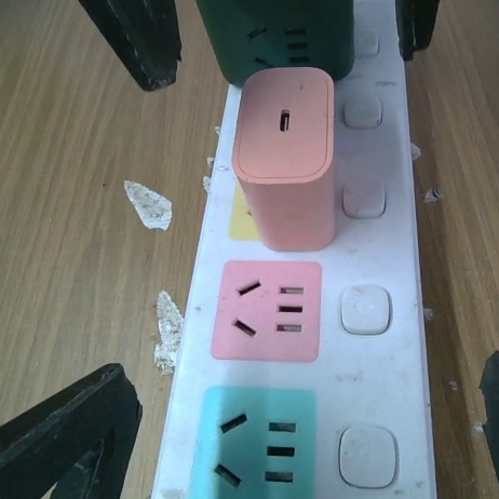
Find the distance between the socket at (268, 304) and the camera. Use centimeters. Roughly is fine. about 14cm
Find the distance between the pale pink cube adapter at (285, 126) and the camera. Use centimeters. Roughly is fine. about 12cm
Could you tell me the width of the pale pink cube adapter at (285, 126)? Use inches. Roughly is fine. about 1in
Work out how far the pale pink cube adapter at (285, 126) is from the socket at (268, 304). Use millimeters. about 56mm
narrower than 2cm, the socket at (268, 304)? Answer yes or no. no
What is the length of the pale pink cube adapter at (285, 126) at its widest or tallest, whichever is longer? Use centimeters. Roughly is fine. about 6cm
